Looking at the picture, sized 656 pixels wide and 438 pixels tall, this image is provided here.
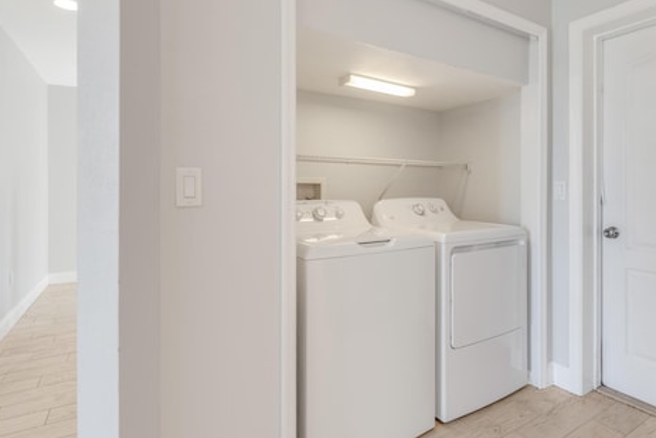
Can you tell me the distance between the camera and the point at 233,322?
129 cm

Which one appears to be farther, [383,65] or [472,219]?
[472,219]

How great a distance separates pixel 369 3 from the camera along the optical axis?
1.51 m

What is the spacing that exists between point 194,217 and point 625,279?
7.26 ft

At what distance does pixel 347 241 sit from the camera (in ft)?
5.06

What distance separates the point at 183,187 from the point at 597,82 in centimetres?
222

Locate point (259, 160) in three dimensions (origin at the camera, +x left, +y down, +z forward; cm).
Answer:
(23, -21, 130)

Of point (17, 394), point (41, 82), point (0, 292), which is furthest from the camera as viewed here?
point (41, 82)

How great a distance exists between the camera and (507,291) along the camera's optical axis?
1.99m

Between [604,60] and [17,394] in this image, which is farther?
[17,394]

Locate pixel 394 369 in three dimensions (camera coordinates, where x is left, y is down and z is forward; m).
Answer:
(-0.30, 0.65, 1.64)

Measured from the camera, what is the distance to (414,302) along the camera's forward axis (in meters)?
1.68

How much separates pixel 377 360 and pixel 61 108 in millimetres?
5267

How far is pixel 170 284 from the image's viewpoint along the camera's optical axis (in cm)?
118

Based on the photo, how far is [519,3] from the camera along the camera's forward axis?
1.92m

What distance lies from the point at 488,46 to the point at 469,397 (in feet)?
6.08

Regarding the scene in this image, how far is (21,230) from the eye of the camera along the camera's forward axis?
383 centimetres

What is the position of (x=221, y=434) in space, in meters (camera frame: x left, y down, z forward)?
(0.34, 0.70, 1.29)

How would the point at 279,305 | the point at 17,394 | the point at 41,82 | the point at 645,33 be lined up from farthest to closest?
1. the point at 41,82
2. the point at 17,394
3. the point at 645,33
4. the point at 279,305

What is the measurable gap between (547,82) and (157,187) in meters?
2.14

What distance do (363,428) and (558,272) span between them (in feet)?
4.65

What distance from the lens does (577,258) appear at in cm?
198

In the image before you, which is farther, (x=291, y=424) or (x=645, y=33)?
(x=645, y=33)
